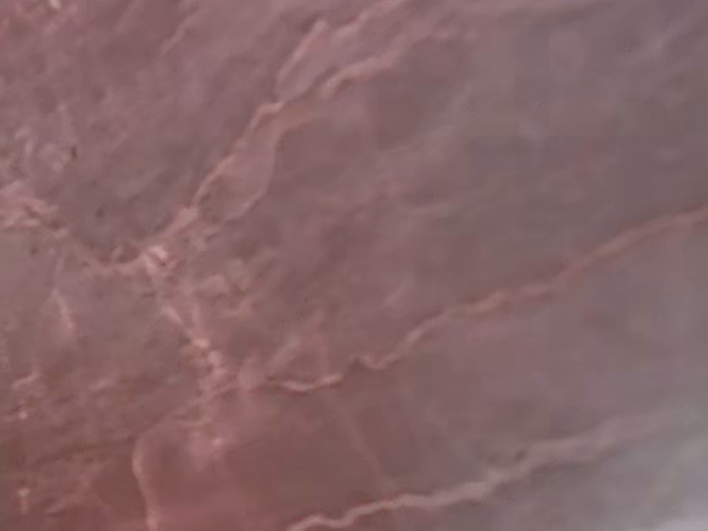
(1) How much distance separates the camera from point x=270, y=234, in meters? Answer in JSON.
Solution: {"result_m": 0.090}
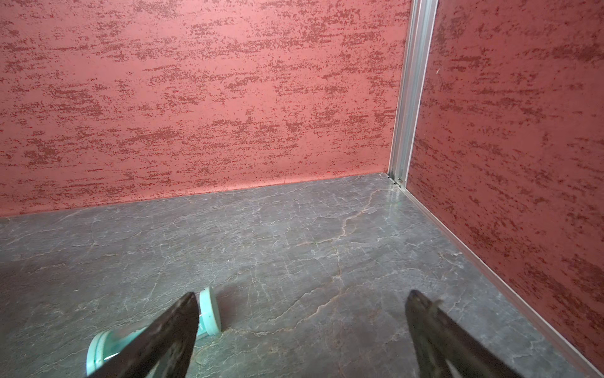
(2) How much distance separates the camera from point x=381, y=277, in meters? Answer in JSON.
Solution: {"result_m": 0.264}
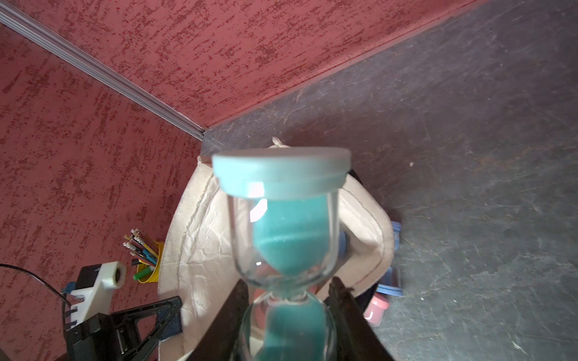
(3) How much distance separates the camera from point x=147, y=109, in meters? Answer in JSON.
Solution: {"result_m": 0.688}
